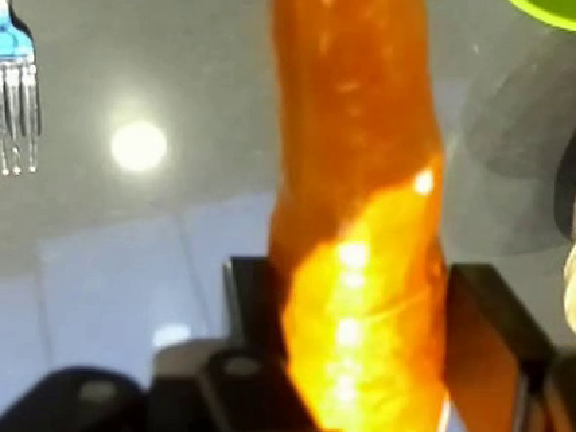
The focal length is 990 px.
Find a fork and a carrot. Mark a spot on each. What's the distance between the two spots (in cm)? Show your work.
Fork: at (6, 74), depth ≈ 41.5 cm
Carrot: at (358, 263), depth ≈ 15.5 cm
Offset across the image ≈ 12.5 cm
Depth offset = 41.5 - 15.5 = 26.0 cm
Distance = √(offset across the image² + depth offset²) = √(12.5² + 26.0²) = 28.8 cm
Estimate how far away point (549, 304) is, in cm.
66.5
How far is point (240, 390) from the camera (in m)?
0.12
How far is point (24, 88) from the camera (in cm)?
42.3
